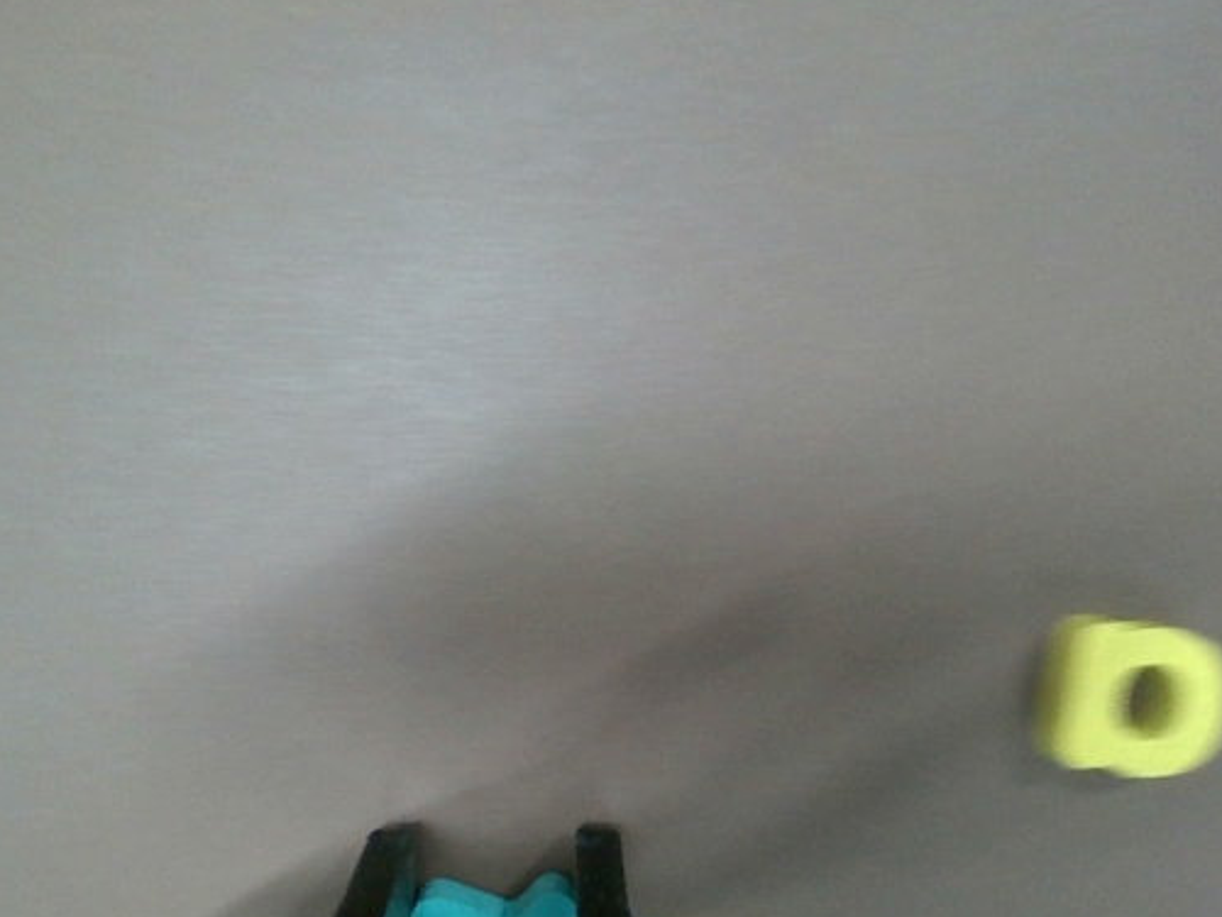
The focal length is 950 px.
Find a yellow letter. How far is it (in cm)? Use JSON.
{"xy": [1137, 700], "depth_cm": 15.5}
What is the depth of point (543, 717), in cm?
15.6
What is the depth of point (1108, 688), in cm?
15.0
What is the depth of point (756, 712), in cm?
15.6
